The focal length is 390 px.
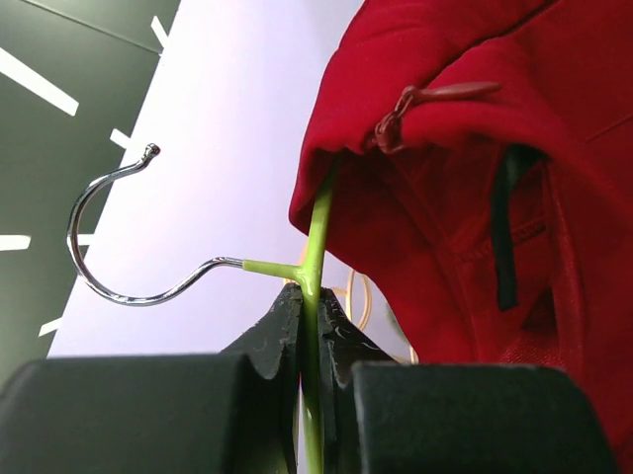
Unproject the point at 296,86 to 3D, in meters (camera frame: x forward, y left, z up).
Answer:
(0.736, 0.042, 0.296)

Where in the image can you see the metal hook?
[82, 269]

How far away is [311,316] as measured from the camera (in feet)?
0.362

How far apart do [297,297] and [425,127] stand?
72 millimetres

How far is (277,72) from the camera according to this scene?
0.732 m

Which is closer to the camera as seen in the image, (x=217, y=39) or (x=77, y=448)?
(x=77, y=448)

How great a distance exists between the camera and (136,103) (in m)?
0.728

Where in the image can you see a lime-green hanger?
(316,232)

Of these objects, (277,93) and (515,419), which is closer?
(515,419)

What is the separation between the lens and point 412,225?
206 millimetres

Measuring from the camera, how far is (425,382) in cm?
3.3

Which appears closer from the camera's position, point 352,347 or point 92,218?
point 352,347

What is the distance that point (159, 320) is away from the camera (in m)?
0.726

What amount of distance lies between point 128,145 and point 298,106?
0.327 meters

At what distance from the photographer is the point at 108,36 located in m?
0.669

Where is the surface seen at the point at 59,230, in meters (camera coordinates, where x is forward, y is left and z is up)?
(0.685, 0.464, 0.018)

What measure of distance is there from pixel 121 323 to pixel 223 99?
0.465m

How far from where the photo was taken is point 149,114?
2.336ft

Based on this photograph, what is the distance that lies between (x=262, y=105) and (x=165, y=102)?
180 mm
